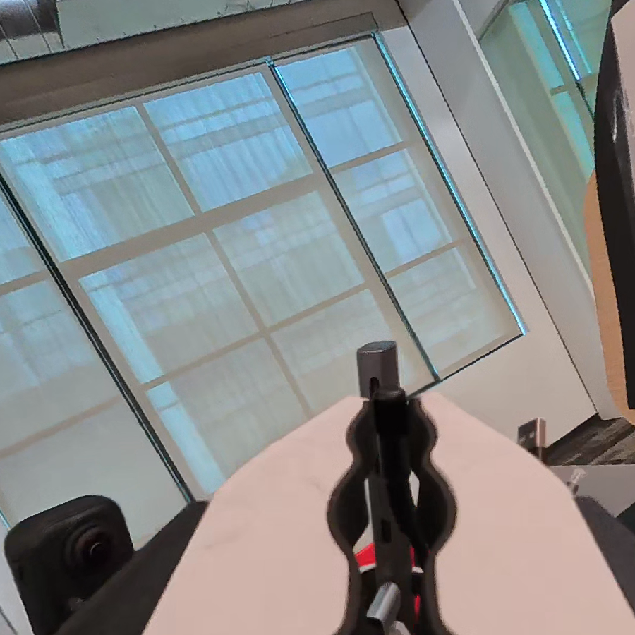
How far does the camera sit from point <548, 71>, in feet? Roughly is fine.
14 feet
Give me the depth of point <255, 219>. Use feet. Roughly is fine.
11 feet
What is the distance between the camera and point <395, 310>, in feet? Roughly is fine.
11 feet
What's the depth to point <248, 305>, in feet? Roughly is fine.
11 feet
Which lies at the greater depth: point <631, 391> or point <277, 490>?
Point <631, 391>
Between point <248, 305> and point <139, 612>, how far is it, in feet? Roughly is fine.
10 feet
